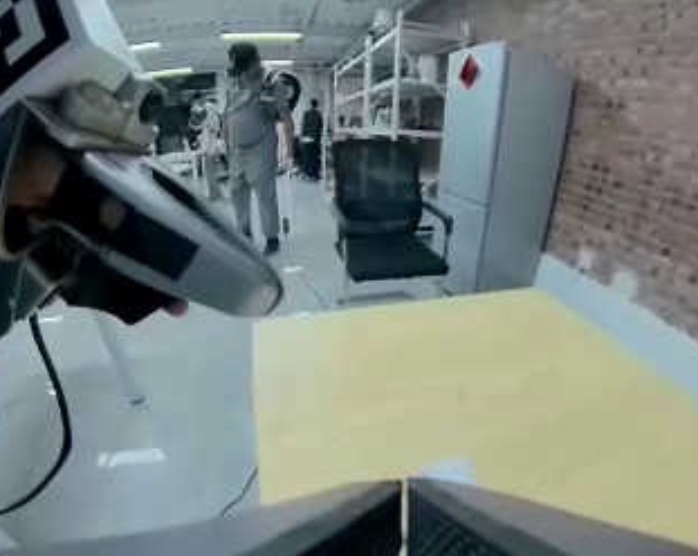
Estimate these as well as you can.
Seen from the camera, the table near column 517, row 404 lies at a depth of 36 cm.
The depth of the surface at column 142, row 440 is 114 cm.
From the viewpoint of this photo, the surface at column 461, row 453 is 30 cm away.
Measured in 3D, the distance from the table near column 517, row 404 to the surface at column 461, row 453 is 11 cm.
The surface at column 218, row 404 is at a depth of 133 cm.
